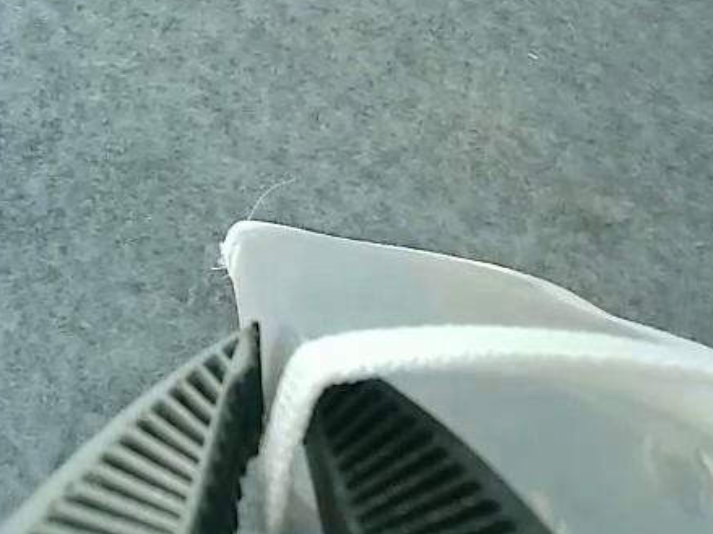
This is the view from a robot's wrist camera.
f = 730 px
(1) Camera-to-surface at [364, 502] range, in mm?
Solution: The surface at [364, 502] is at a depth of 91 millimeters.
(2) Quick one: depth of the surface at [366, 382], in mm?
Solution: The camera sees the surface at [366, 382] at a depth of 113 millimeters.
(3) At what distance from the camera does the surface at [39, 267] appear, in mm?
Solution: The picture puts the surface at [39, 267] at a depth of 264 millimeters.
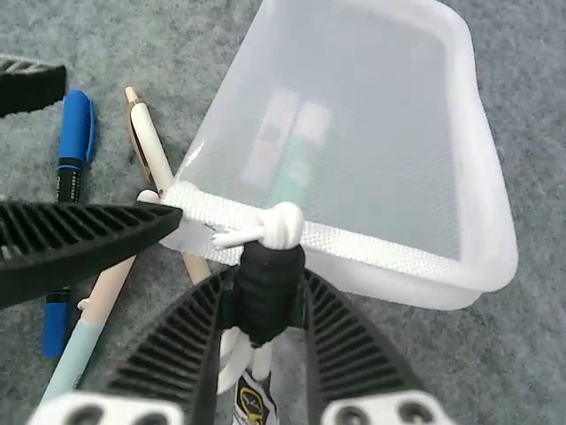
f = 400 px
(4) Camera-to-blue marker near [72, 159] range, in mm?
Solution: The blue marker near [72, 159] is at a depth of 216 millimeters.
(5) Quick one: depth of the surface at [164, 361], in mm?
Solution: The camera sees the surface at [164, 361] at a depth of 87 millimeters.
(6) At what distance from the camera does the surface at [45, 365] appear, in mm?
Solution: The picture puts the surface at [45, 365] at a depth of 197 millimeters.
